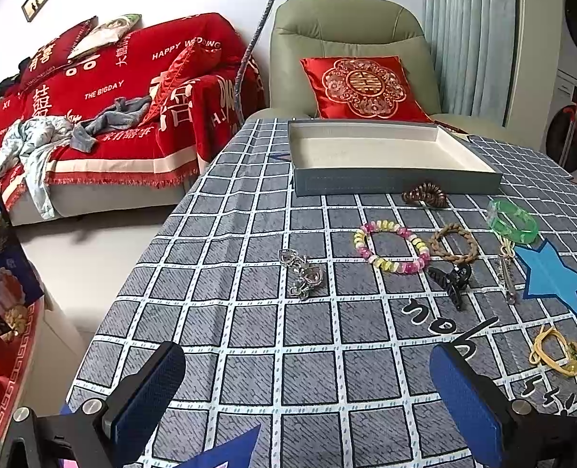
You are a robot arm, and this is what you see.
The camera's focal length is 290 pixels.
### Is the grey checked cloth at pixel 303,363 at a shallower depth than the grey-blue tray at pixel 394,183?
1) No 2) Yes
2

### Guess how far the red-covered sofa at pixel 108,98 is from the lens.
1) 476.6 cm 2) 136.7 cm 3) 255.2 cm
2

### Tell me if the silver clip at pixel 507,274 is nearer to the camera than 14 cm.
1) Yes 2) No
2

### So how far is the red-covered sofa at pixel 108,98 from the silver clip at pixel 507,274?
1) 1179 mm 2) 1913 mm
2

